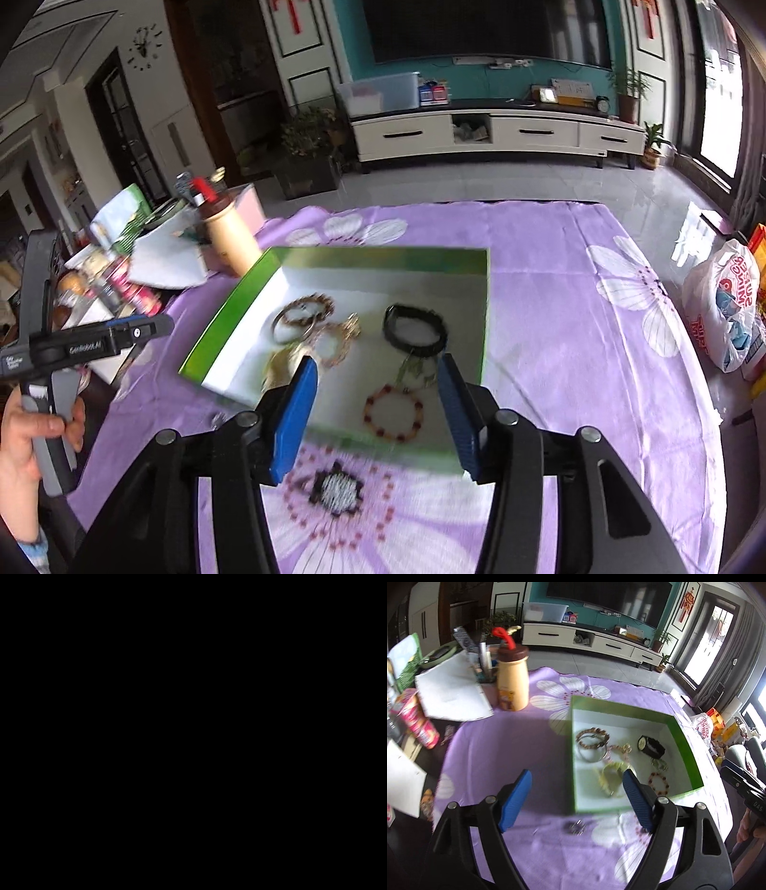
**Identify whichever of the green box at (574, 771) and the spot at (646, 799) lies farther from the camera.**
My answer is the green box at (574, 771).

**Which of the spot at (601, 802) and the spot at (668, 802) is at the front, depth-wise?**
I'd say the spot at (668, 802).

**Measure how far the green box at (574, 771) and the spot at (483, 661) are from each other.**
About 30.7cm apart.

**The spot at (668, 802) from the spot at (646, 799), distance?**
It comes to 1.4cm.

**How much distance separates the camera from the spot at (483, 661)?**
It's roughly 25.4cm from the lens.

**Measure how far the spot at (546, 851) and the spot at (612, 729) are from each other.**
Close to 28.3cm.

